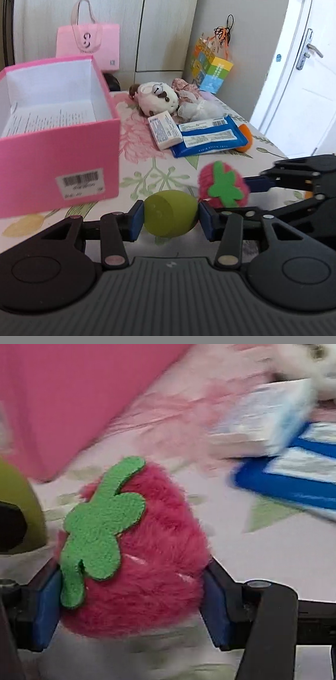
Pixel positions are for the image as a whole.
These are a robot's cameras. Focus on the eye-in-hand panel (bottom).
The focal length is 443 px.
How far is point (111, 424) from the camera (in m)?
0.315
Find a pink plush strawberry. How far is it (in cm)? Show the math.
Position in the image: (134, 557)
Opposite edges: (60, 551), (208, 543)
Span in pixels = sqrt((208 - 60)^2 + (551 - 543)^2) = 148 px
Physical span: about 4.3 cm
Depth = focal length * physical span / span in pixels = 443 * 4.3 / 148 = 12.9 cm
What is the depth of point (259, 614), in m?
0.085
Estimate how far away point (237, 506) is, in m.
0.240
